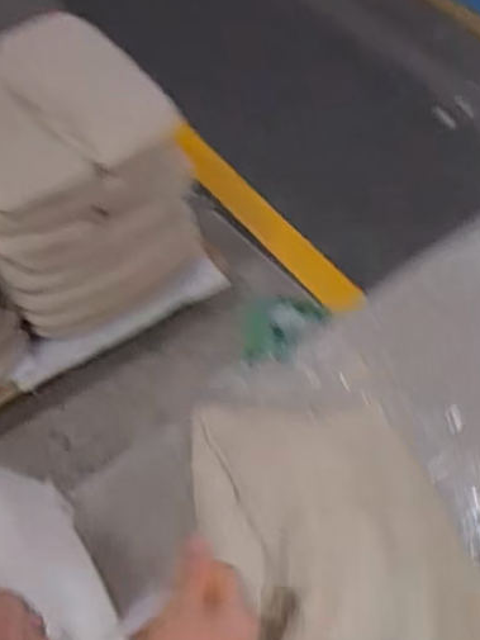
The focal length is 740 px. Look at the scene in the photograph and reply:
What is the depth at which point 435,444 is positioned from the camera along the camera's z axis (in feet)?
2.766

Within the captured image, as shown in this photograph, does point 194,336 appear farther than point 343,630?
Yes

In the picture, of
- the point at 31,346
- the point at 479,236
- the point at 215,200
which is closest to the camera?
the point at 479,236

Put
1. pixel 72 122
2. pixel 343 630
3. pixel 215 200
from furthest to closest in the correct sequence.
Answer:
pixel 215 200 > pixel 72 122 > pixel 343 630

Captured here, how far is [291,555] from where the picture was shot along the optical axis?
2.232ft

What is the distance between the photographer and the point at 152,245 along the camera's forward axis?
5.376ft

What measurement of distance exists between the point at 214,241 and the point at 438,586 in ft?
5.041

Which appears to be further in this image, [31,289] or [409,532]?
[31,289]

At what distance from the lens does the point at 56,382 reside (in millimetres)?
1644

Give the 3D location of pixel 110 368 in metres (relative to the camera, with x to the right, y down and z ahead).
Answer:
(-0.303, 0.113, 1.725)

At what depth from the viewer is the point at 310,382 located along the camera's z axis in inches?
34.56

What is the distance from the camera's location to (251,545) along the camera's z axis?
0.694 meters

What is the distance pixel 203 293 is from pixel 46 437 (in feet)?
1.625

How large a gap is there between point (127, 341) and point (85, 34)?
2.189 ft

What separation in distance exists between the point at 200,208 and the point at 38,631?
1.684m

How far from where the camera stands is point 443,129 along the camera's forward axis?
266.4cm

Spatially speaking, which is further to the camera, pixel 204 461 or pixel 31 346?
pixel 31 346

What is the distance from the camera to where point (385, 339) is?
0.902 meters

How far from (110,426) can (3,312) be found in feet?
1.233

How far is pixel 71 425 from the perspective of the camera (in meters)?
1.675

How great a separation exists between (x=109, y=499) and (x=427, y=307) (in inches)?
18.10

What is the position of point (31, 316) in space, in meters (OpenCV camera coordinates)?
(-0.440, -0.008, 1.550)

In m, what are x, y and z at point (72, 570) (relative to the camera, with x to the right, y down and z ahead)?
(-0.149, 0.224, 0.651)
